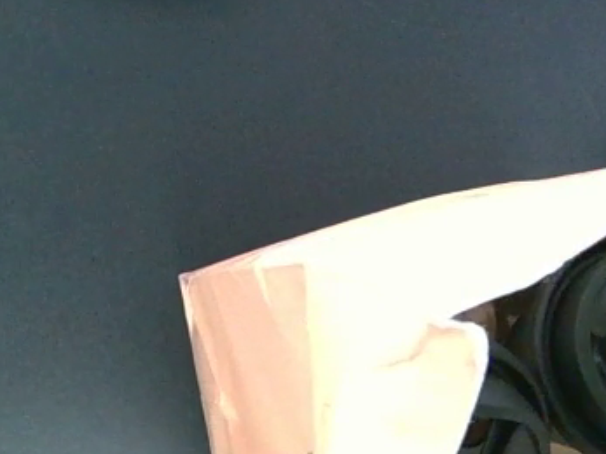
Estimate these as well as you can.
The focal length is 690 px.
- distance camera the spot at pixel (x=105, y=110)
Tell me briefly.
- The range from the camera to the spot at pixel (x=105, y=110) is 30.6cm.
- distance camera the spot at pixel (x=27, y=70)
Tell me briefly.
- The range from the camera to the spot at pixel (x=27, y=70) is 29.6cm.
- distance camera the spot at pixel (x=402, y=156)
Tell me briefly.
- The range from the camera to the spot at pixel (x=402, y=156) is 36.2cm.
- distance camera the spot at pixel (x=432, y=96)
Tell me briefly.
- The range from the camera to the spot at pixel (x=432, y=96) is 37.4cm.
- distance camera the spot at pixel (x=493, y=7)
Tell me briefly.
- The range from the camera to the spot at pixel (x=493, y=7) is 39.6cm.
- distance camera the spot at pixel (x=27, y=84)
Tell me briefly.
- The range from the camera to the spot at pixel (x=27, y=84) is 29.5cm.
